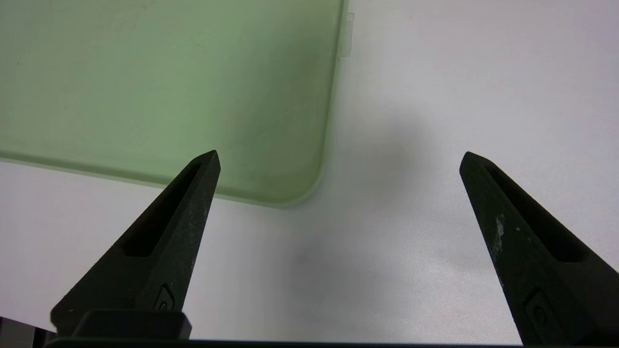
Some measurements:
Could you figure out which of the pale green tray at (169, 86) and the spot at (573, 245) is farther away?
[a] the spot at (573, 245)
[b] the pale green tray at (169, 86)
b
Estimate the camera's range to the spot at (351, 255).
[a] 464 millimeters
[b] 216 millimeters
b
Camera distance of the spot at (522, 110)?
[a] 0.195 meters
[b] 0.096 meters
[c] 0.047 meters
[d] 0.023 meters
a
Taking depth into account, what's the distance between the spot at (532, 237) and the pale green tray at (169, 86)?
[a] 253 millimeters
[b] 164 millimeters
a
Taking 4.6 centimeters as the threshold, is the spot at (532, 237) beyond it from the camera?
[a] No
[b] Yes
b
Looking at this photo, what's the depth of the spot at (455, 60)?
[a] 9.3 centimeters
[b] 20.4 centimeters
b
